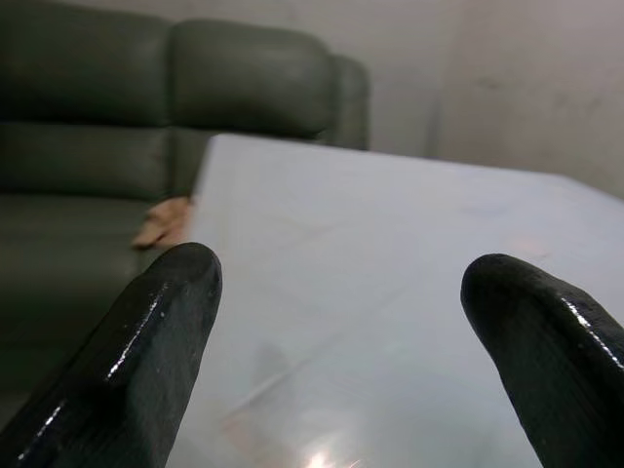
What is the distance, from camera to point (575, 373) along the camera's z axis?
0.210ft

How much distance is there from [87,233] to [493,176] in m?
0.920

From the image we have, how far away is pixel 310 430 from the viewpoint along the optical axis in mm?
207

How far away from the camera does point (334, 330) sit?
0.285 metres

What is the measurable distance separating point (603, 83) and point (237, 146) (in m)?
0.877

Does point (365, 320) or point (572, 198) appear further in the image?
point (572, 198)

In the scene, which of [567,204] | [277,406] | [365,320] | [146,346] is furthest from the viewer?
[567,204]

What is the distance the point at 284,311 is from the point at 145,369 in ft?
0.777

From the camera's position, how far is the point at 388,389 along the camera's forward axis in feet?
0.788

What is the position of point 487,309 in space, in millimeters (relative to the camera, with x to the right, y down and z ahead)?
(39, 18, 91)

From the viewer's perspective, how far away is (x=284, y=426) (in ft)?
0.676

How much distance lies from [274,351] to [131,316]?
0.656 feet

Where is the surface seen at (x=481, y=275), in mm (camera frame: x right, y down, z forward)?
(39, 10, 94)

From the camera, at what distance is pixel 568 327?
2.62 inches

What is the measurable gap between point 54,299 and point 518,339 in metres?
0.971

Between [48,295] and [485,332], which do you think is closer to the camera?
[485,332]

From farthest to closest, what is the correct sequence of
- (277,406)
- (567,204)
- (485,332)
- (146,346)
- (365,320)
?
(567,204) > (365,320) > (277,406) > (485,332) > (146,346)

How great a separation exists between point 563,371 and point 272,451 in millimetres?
163

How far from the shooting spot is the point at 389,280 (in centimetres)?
36.4

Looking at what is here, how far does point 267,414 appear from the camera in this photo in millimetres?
211

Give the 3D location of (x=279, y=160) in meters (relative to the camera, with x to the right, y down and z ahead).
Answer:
(-0.074, -0.146, 0.806)

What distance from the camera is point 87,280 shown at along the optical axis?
84.5 centimetres

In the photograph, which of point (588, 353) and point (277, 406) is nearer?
point (588, 353)
